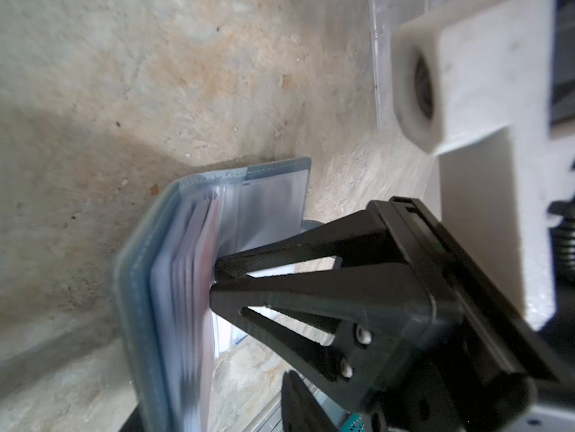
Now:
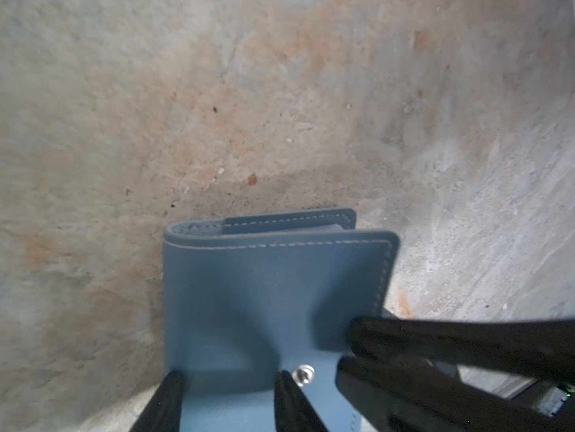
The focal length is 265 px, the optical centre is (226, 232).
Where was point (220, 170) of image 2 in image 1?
[124, 182]
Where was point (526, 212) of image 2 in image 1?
[348, 209]
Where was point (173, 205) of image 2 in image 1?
[74, 216]
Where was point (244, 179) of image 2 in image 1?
[147, 190]
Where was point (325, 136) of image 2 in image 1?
[218, 153]
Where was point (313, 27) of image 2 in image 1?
[208, 59]
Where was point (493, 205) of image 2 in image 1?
[330, 205]
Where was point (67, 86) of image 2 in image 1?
out of view
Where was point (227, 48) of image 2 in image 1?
[129, 67]
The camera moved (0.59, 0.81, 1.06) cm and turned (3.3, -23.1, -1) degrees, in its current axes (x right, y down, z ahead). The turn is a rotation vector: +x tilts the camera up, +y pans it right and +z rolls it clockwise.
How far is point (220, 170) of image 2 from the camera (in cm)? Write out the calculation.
Same point in image 1: (124, 182)
Lens distortion: small
Without the rotation = (124, 182) rotated by (-3.3, 23.1, 1) degrees = (237, 200)
Parallax in y = 200 - 170 = 30 px
Pixels from centre = 200 - 232 = -32 px
Depth = (focal length * move down - pixels from centre * move ahead) / parallax = (265 * 0.81 - (-32) * 1.06) / 30 = (214.65 - (-33.92)) / 30 = 248.57 / 30 = 8.3 cm
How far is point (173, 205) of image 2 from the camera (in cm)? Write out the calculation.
Same point in image 1: (74, 216)
Lens distortion: small
Without the rotation = (74, 216) rotated by (-3.3, 23.1, 1) degrees = (195, 231)
Parallax in y = 231 - 205 = 26 px
Pixels from centre = 231 - 232 = -1 px
Depth = (focal length * move down - pixels from centre * move ahead) / parallax = (265 * 0.81 - (-1) * 1.06) / 26 = (214.65 - (-1.06)) / 26 = 215.71 / 26 = 8.3 cm
